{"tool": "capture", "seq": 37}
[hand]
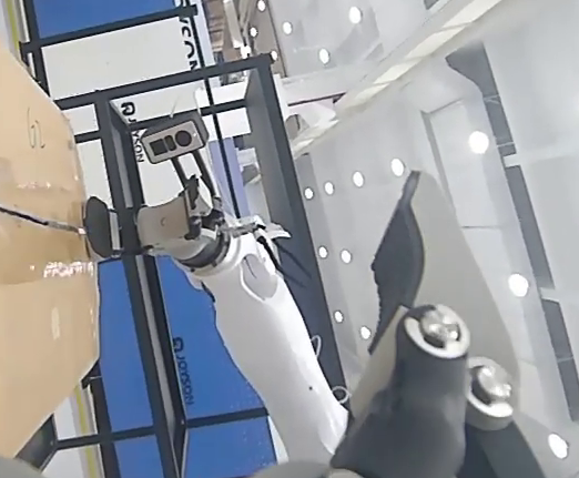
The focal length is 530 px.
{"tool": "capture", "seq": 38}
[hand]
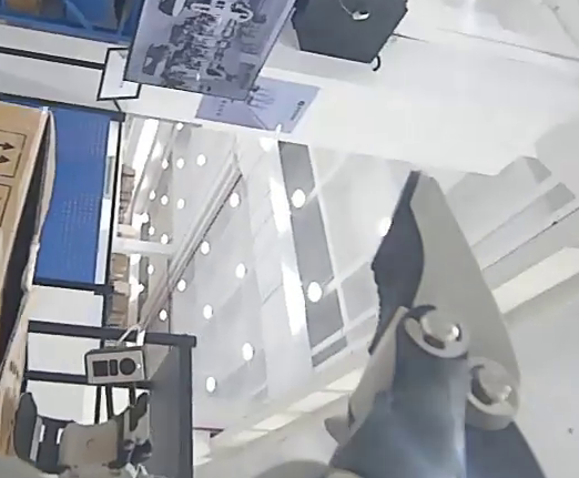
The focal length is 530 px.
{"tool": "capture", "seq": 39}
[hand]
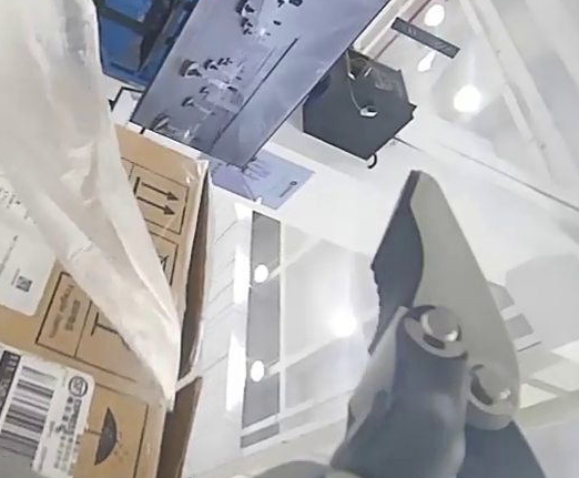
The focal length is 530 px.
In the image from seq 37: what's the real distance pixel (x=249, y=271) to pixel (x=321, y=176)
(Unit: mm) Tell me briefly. Pixel (x=249, y=271) and pixel (x=321, y=176) are 6670 millimetres apart.
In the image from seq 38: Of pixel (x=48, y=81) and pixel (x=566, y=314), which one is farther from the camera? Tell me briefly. Of pixel (x=566, y=314) and pixel (x=48, y=81), the more distant from the viewpoint is pixel (x=566, y=314).
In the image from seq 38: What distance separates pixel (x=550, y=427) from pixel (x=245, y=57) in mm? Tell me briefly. In the real scene, pixel (x=550, y=427) and pixel (x=245, y=57) are separated by 4401 millimetres, point to point.
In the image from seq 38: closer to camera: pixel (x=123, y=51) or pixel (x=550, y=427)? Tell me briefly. Pixel (x=123, y=51) and pixel (x=550, y=427) differ in depth, and the closer of them is pixel (x=123, y=51).
